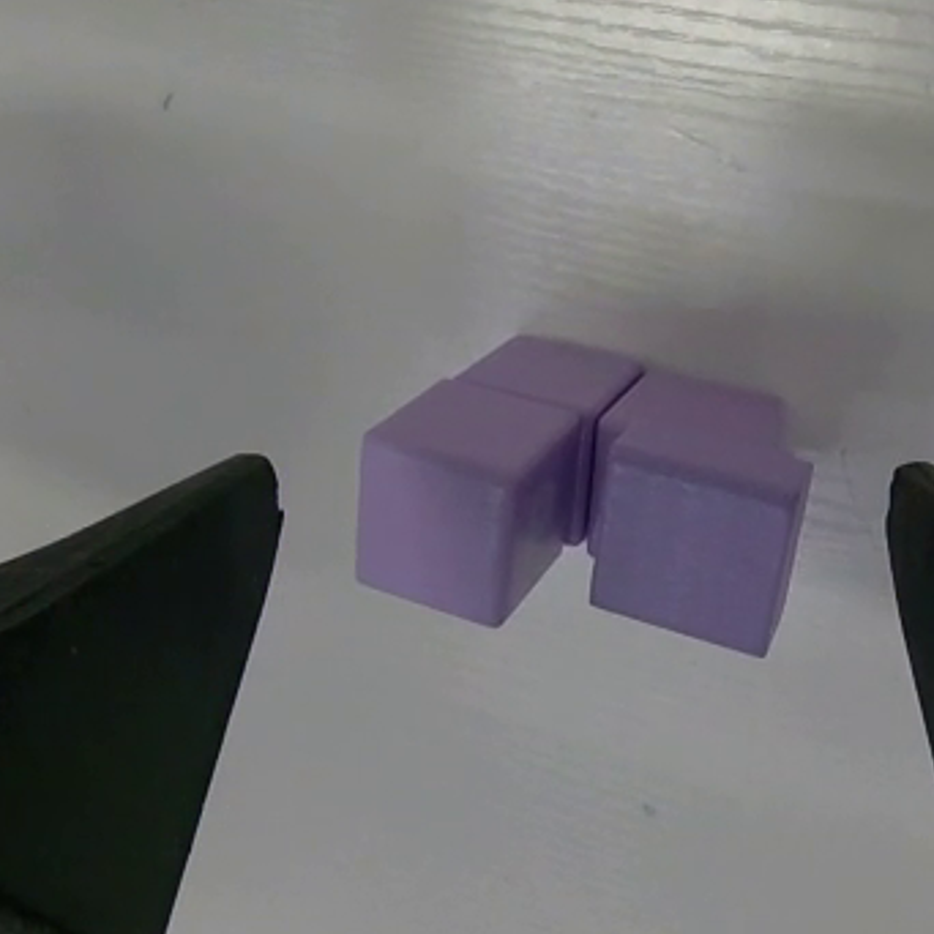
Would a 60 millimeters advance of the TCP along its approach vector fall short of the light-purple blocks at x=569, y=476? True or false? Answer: false
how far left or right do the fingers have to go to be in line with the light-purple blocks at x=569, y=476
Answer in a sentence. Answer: Seen from the wrist camera, the light-purple blocks at x=569, y=476 are offset from the fingertips by 3 millimeters left.
